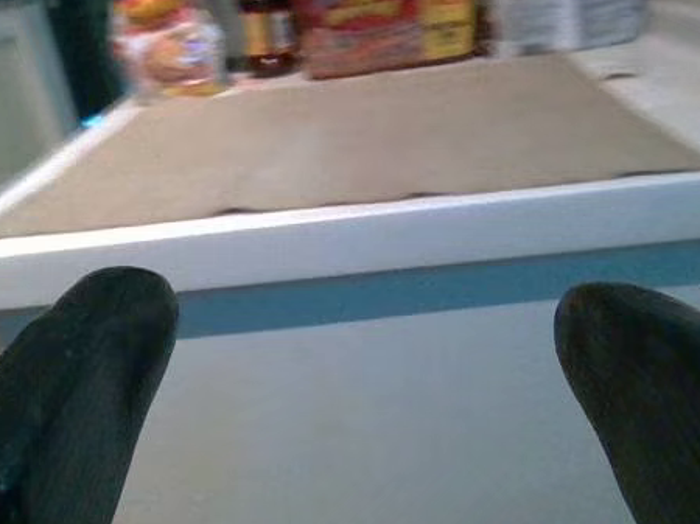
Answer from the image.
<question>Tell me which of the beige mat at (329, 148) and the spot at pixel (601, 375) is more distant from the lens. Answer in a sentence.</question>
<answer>Given the beige mat at (329, 148) and the spot at pixel (601, 375), the farther one from the lens is the beige mat at (329, 148).</answer>
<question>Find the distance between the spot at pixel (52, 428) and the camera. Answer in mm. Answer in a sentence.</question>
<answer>Measured from the camera, the spot at pixel (52, 428) is 62 mm away.</answer>
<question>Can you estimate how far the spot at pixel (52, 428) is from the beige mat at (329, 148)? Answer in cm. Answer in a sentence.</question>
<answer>The vector from the beige mat at (329, 148) to the spot at pixel (52, 428) has a length of 40.4 cm.</answer>
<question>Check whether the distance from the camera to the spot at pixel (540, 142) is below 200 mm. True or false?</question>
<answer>false</answer>
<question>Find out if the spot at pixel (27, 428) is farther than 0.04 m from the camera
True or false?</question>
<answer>true</answer>
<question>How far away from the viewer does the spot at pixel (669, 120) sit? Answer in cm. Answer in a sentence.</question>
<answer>The spot at pixel (669, 120) sits 42.1 cm from the camera.</answer>
